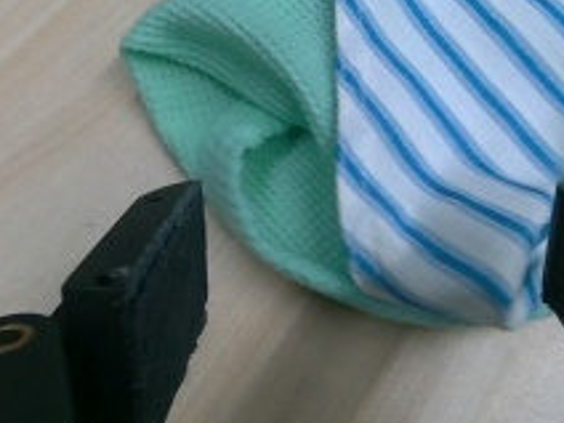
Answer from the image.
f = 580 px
Q: What's the camera's distance to the spot at pixel <126, 365>? Answer in a sentence.
A: Looking through the camera, the spot at pixel <126, 365> is about 7.1 centimeters away.
Q: Estimate depth: the spot at pixel <424, 62>. Answer in a sentence.
A: The z-distance from the camera to the spot at pixel <424, 62> is 13.4 centimeters.
Q: Work out how far the spot at pixel <49, 158> is from the camera's viewpoint. Answer in a sentence.
A: The spot at pixel <49, 158> lies at roughly 15.3 centimeters from the camera.
Q: Let me know the depth of the spot at pixel <387, 344>. Answer in a sentence.
A: From the look of it, the spot at pixel <387, 344> is 14.1 centimeters from the camera.
